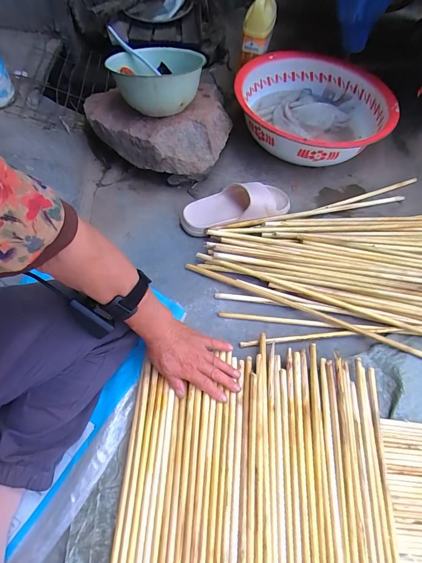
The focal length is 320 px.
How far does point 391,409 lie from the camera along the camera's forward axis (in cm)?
51.5

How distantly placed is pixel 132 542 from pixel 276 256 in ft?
1.665

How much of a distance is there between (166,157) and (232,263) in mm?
275

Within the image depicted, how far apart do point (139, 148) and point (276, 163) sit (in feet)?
1.129

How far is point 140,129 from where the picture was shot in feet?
2.234

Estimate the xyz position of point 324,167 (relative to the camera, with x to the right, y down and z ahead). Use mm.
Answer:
(285, -287, 795)

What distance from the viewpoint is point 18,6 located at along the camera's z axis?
88.5cm

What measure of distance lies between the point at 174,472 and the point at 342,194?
0.686m

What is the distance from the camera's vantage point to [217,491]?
1.462ft

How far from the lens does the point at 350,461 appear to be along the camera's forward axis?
458 millimetres

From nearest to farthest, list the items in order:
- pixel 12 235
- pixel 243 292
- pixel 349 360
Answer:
pixel 12 235
pixel 349 360
pixel 243 292

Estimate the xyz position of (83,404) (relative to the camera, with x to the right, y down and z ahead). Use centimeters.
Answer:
(-18.6, 18.0, 46.1)

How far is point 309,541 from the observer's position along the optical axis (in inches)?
16.37

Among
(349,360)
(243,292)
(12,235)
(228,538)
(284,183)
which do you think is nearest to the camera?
(12,235)

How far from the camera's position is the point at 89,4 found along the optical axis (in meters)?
0.913

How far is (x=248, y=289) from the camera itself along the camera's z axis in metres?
0.615

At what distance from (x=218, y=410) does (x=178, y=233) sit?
0.372m

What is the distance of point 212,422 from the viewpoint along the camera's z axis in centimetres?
48.5

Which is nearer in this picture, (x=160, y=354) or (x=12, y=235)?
(x=12, y=235)

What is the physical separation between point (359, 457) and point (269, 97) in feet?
2.913

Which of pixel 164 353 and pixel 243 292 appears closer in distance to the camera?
pixel 164 353

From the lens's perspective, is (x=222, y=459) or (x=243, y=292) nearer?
(x=222, y=459)

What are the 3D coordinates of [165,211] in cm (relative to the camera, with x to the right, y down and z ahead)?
(-10.5, -16.1, 72.4)
